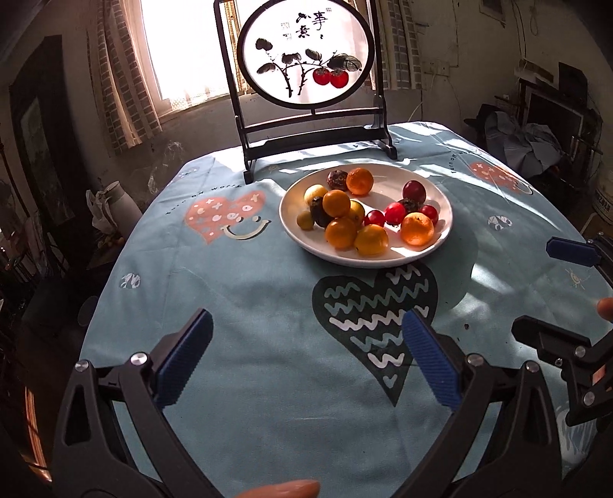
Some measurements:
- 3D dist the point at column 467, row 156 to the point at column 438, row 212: 30.6 cm
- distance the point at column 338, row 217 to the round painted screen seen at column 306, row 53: 39.9 cm
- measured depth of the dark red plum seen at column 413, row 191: 33.2 cm
